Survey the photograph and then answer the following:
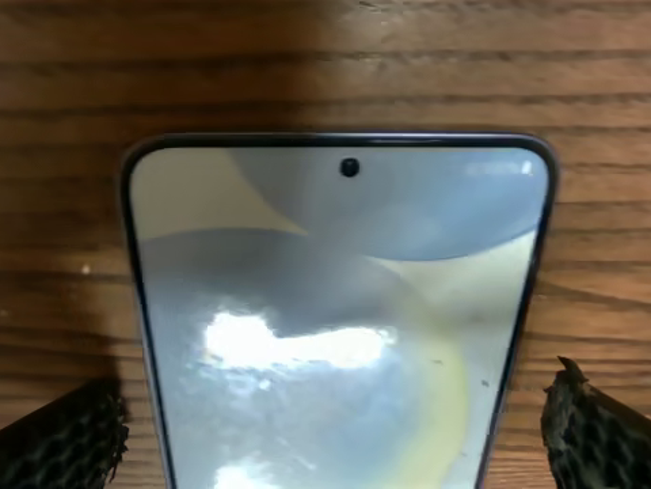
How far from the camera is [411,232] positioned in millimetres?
88

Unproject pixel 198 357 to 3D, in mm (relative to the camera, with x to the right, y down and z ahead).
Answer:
(-27, 24, 92)

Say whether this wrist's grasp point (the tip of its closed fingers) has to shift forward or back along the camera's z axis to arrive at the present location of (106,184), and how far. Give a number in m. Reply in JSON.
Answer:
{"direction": "back", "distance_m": 0.018}

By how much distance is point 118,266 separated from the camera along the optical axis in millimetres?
83

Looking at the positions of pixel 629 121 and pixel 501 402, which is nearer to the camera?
pixel 629 121

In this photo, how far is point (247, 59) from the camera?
7.2 cm

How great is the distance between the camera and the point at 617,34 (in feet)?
0.258

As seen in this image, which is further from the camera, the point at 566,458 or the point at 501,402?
the point at 501,402

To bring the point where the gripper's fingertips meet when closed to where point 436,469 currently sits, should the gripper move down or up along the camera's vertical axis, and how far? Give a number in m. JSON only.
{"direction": "down", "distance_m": 0.025}

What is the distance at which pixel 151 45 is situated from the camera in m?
0.070

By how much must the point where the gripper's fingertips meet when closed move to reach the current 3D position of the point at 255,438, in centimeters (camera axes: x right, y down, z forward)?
(-1.4, 1.1, 0.8)

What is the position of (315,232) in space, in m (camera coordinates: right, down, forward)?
(-0.002, -0.002, 0.085)

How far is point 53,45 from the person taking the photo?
0.068 metres

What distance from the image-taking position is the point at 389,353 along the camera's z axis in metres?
0.099

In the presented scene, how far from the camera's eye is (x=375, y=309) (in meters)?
0.093

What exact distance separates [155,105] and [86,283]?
1.46 inches

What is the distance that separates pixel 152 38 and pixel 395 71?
4.0 cm

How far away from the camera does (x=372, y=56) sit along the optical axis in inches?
2.94

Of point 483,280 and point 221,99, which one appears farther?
point 483,280

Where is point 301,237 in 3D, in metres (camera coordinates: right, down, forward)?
(-0.005, -0.001, 0.085)

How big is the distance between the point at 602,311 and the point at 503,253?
33 millimetres

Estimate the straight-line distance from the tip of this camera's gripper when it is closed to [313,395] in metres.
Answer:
0.005

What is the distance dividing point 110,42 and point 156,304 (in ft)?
0.155

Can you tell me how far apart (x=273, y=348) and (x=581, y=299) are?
7.1cm
